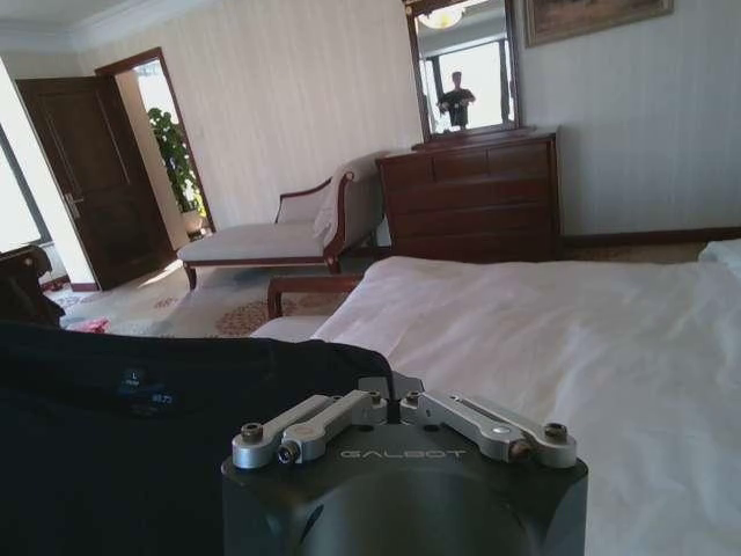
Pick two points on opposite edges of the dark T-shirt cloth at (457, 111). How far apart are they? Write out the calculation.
Physical size ~ 23.0 cm
Opposite edges: (457, 90), (457, 125)
Apparent size = 125 - 90 = 35 px
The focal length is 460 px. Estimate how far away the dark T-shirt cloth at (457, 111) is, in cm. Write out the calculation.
Depth = focal length * physical size / apparent size = 460 * 23.0 / 35 = 302.3 cm
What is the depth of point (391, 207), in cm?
316.7
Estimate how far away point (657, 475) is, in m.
0.644
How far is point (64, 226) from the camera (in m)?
4.175
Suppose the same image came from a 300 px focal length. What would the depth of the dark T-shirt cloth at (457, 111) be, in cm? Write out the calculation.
Depth = focal length * physical size / apparent size = 300 * 23.0 / 35 = 197.1 cm
